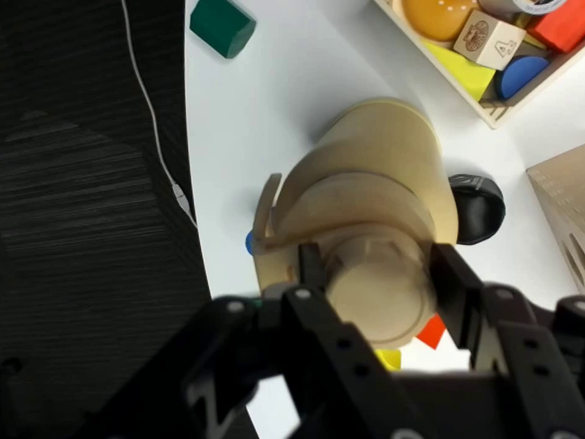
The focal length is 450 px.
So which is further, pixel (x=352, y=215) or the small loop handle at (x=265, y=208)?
small loop handle at (x=265, y=208)

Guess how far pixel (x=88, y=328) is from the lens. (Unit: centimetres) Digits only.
180.9

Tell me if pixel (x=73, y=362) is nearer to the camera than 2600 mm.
yes

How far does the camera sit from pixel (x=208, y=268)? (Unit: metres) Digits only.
0.507

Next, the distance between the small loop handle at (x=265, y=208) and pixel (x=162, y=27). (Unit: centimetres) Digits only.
123.1

